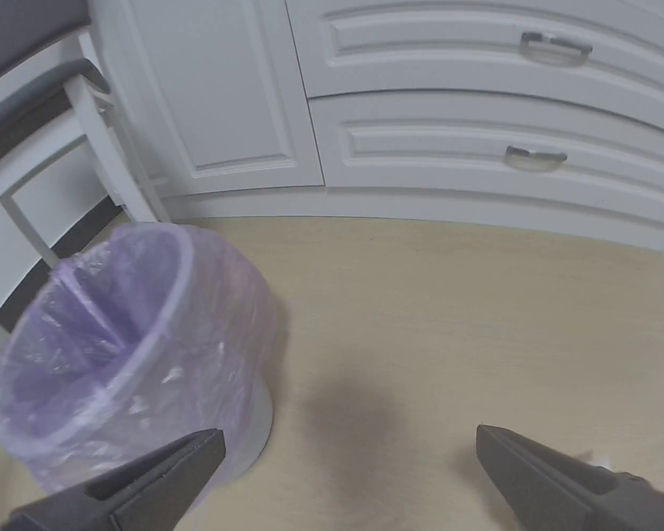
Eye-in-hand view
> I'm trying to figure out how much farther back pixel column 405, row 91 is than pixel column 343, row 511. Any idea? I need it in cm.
About 17.9 centimeters
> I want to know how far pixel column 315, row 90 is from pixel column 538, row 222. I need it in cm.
About 49.7 centimeters
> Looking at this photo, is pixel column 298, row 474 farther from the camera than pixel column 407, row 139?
Nope
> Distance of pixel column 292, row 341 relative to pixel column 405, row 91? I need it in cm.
About 43.6 centimeters
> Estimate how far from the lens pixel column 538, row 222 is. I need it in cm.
About 47.9 centimeters
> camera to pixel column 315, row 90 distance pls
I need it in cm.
About 44.3 centimeters
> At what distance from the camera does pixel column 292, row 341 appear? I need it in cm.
About 40.6 centimeters
